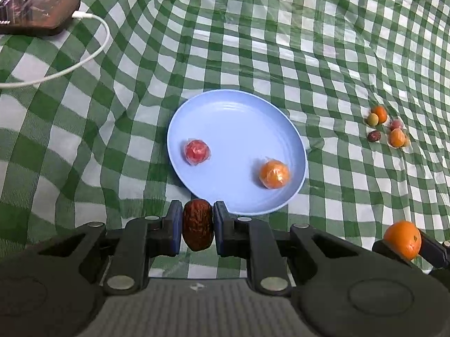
What width must the gripper clear to close on the wrapped orange fruit at (274,174)? (Unit: millimetres) A rough figure will do. Say it as you would aloud. Answer: forty millimetres
I need to know which of the phone and the light blue plate is farther from the camera. Answer: the light blue plate
Can you estimate how wide the wrapped red fruit at (197,152) actually is? (Unit: millimetres) A rough figure will do. Say it as you would aloud. Answer: thirty-three millimetres
Which is closer: the wrapped red fruit at (197,152), the dark red date? Answer: the dark red date
